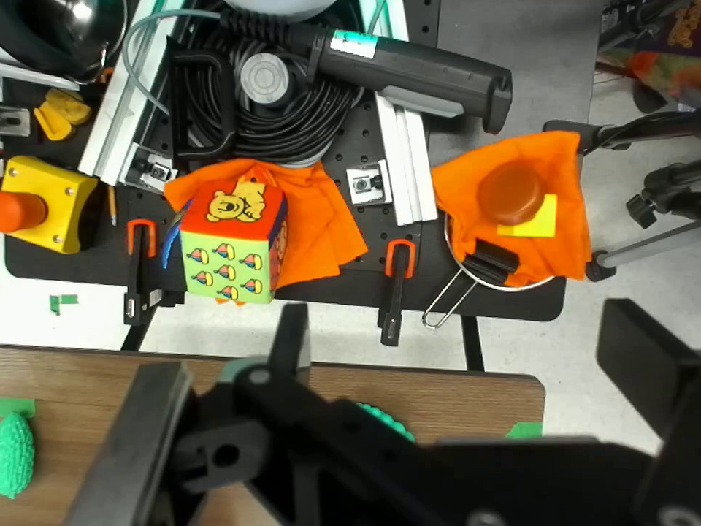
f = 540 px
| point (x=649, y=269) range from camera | 1.25 metres |
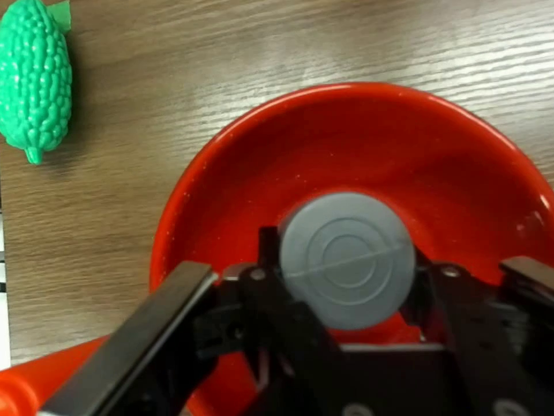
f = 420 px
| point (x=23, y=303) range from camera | 0.25 metres |
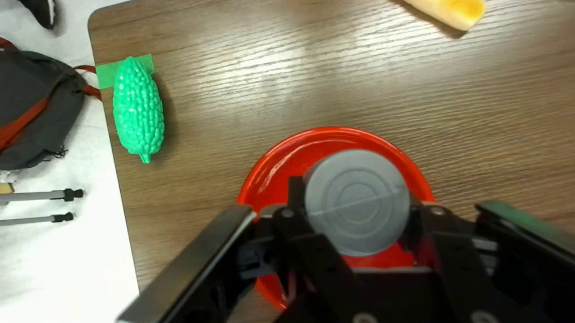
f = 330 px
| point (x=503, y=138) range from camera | 0.30 metres |
